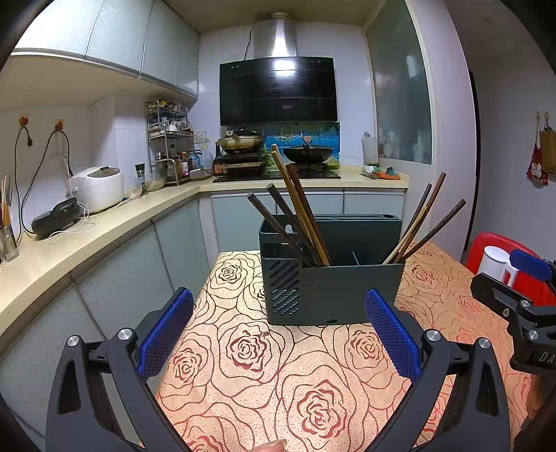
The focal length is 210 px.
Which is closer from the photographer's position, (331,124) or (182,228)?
(182,228)

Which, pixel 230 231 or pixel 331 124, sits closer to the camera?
pixel 230 231

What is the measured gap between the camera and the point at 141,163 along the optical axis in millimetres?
996

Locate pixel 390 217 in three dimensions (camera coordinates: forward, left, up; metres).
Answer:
(0.309, -0.180, 0.021)

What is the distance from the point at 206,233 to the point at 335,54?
5.507ft

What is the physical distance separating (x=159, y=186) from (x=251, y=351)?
1204 millimetres

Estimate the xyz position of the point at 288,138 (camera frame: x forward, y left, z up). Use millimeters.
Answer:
(1526, -88, 699)

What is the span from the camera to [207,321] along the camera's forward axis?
0.337 metres

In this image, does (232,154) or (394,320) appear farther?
(232,154)

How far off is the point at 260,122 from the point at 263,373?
150.6cm

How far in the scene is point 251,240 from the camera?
1.238 m

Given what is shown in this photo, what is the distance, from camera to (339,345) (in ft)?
0.909

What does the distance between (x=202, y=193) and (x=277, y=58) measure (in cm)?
112.6

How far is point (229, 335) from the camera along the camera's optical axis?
30.7cm

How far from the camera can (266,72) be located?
1234mm

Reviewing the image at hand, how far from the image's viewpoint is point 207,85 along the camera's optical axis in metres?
1.386

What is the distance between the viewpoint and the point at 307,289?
0.294 m

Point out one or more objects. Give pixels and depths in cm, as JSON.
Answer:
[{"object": "dark grey utensil holder", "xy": [330, 289], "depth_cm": 28.9}, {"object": "rose-patterned table", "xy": [243, 348], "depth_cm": 28.2}, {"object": "rice cooker", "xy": [97, 187], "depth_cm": 68.8}]
